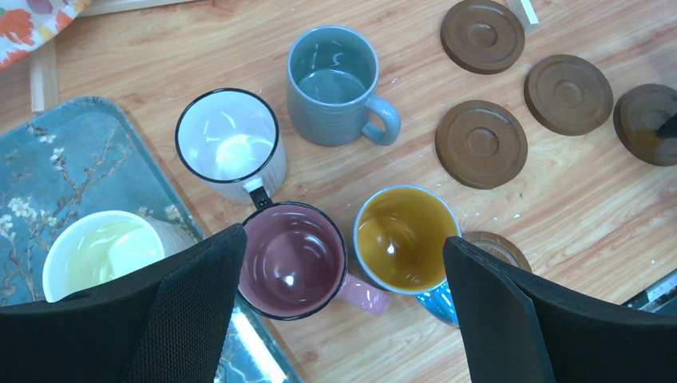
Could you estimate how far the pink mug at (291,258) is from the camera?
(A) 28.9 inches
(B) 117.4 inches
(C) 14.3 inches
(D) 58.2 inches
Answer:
C
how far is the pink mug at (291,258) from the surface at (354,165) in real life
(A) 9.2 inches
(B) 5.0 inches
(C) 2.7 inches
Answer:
B
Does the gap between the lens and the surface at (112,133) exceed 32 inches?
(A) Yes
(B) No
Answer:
B
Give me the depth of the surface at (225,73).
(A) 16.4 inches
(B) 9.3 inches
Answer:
A
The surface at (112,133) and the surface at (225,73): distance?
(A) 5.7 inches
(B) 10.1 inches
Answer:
A
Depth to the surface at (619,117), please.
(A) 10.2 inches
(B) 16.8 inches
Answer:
B
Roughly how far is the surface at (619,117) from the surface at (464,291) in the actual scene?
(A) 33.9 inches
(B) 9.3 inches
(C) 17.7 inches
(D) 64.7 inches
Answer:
C
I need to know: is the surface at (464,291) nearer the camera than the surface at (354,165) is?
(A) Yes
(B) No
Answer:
A
